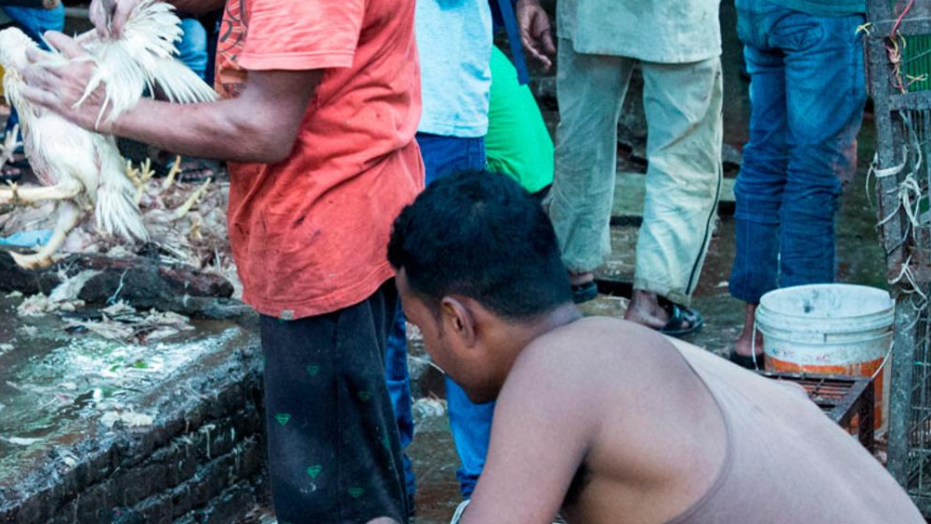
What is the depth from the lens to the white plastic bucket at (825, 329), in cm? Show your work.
Opposite edges: (755, 326), (891, 331)
True size across the line of sight ≈ 39.0 cm
Size in pixels = √((891 − 755)² + (331 − 326)²) = 136 px
Focal length ≈ 1870 px
Depth = focal length × true size / size in pixels = 1870 × 39.0 / 136 = 536.2 cm
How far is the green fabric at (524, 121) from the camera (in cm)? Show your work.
Opposite edges: (500, 49), (500, 173)
True size across the line of sight ≈ 33.3 cm
Size in pixels = 173 − 49 = 124 px
Depth = focal length × true size / size in pixels = 1870 × 33.3 / 124 = 502.2 cm
